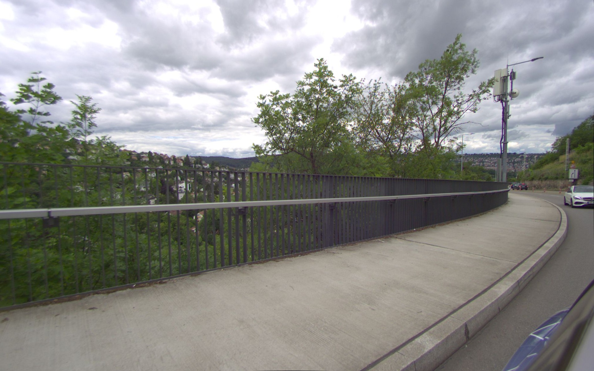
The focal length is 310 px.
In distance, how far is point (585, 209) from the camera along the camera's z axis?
686 inches

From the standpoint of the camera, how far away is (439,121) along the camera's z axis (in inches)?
462

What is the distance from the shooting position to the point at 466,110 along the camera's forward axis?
13.1 meters

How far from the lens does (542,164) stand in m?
76.7

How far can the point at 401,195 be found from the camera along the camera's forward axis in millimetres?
7047

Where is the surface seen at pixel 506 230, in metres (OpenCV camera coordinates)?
(5.72, 1.25, 8.24)

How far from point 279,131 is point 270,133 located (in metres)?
0.30

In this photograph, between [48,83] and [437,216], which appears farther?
[437,216]

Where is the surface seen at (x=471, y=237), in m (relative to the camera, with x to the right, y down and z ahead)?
(4.08, 1.23, 7.02)

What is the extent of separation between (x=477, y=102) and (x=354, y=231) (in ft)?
26.0

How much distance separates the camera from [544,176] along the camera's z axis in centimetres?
6123

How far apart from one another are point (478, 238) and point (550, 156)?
9136cm

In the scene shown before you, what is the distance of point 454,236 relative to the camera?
7125 millimetres

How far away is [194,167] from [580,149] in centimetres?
8235

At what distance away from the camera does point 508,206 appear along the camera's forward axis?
15.6m

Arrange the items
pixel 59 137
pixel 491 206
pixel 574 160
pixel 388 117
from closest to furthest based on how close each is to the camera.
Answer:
pixel 59 137 < pixel 388 117 < pixel 491 206 < pixel 574 160

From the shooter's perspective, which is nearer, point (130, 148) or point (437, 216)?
point (130, 148)

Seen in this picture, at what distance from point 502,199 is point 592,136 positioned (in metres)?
74.9

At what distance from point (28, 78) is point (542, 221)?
13.6 meters

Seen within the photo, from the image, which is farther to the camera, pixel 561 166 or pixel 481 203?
pixel 561 166

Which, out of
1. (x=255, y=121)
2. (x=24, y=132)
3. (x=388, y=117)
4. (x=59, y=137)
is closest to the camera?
(x=24, y=132)

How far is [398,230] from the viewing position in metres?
7.26

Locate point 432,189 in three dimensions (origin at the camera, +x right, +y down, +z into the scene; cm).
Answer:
(395, 20, 867)
